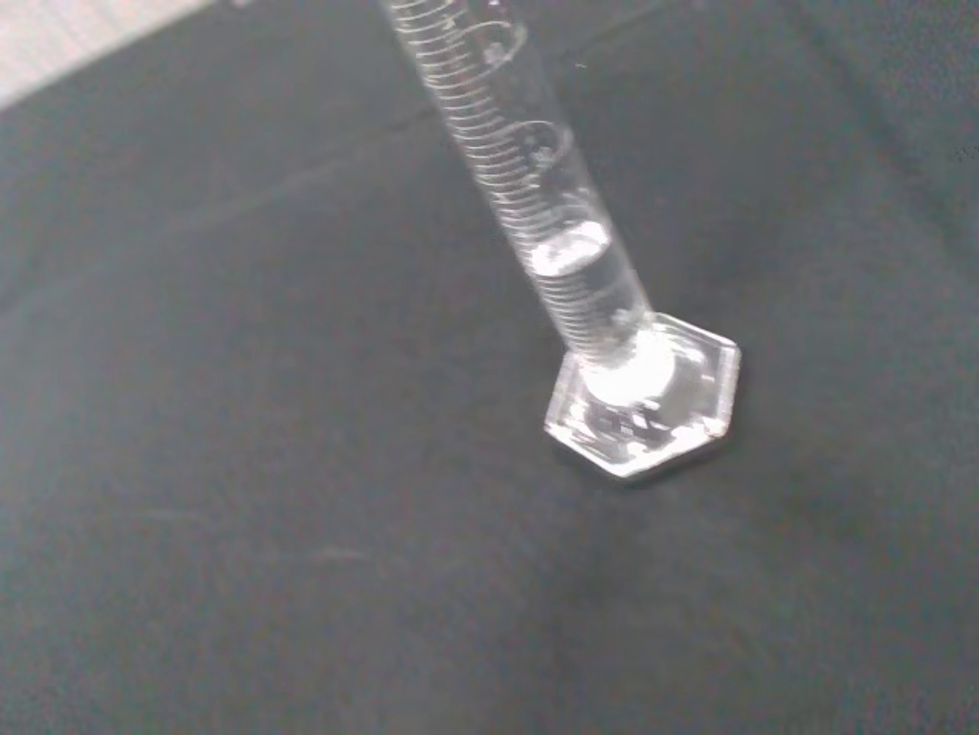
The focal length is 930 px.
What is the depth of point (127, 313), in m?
0.479
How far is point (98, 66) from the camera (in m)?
0.784
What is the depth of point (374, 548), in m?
0.303
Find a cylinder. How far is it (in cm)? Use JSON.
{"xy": [481, 69], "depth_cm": 21.3}
